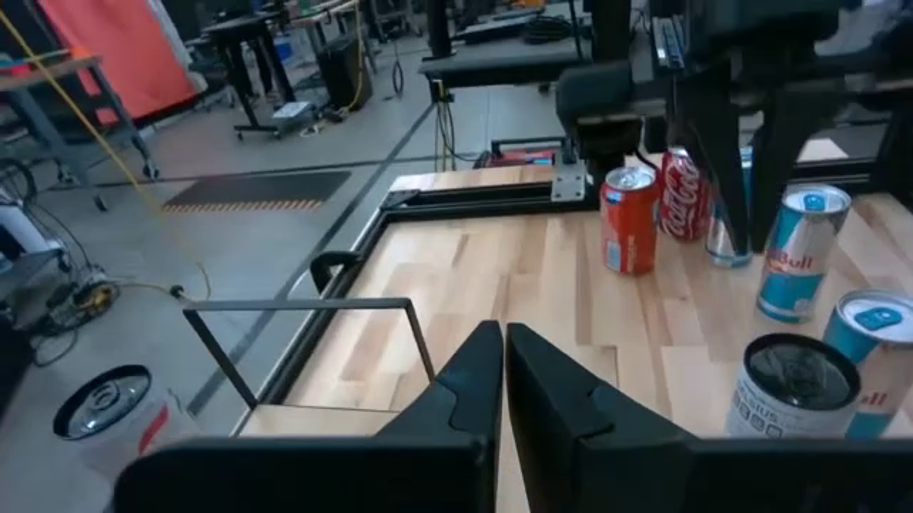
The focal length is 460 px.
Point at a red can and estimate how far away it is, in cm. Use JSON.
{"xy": [629, 194], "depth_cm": 51.2}
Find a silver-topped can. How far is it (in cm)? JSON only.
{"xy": [870, 325], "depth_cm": 29.6}
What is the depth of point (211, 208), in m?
3.244
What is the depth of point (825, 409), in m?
0.235
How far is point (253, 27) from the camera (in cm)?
386.9
